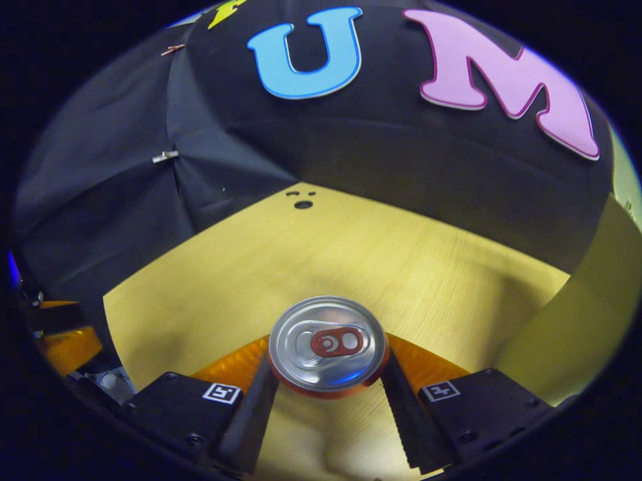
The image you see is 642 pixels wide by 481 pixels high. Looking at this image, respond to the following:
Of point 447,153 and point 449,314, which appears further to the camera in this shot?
point 447,153

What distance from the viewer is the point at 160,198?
2.233 feet

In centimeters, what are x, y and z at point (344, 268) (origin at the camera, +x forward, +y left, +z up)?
(38.3, -4.1, -5.8)

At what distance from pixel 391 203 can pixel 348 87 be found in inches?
13.89

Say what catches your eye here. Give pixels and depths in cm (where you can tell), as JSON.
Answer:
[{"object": "pop can", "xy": [327, 347], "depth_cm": 8.7}, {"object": "pale green garbage bin", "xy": [575, 321]}]

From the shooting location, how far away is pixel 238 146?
611mm

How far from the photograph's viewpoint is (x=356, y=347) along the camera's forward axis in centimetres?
8.6

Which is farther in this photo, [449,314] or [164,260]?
[164,260]

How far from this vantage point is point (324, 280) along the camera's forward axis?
1.191 ft

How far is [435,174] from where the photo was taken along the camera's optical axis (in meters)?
0.387

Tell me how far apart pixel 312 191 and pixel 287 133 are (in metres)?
0.229

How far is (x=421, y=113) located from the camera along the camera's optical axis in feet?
0.974

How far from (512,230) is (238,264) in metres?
0.602

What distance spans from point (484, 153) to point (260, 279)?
491 millimetres

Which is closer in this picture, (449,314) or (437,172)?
(449,314)

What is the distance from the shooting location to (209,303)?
1.093ft

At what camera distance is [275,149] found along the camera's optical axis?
2.025 feet

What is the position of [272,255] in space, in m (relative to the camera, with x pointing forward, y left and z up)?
(0.430, 0.099, -0.034)
